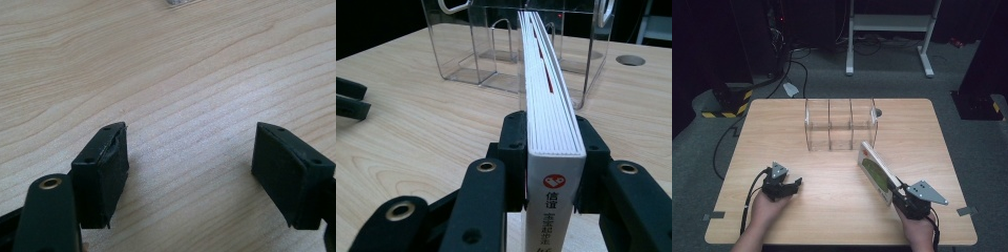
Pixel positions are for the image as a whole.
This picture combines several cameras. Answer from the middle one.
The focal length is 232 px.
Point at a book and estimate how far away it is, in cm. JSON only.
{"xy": [550, 103], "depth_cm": 9.0}
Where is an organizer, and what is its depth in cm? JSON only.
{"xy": [475, 45], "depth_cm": 31.6}
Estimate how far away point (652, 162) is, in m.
0.222
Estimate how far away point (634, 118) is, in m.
0.277
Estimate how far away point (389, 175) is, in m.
0.226
